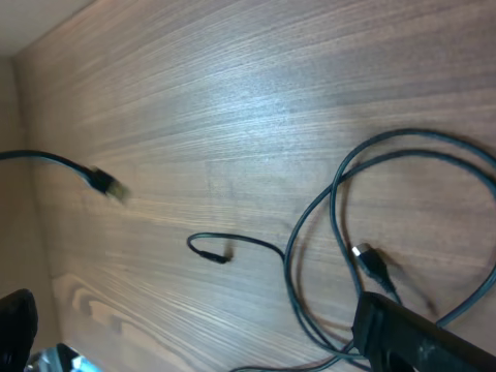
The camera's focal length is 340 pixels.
Operator question: is the small plug near [368, 257] on the right of the gripper? Return JSON. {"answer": true}
Along the approach axis only, how far from the fingertips to the small plug near [368, 257] (metres)? Return JSON. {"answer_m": 0.197}
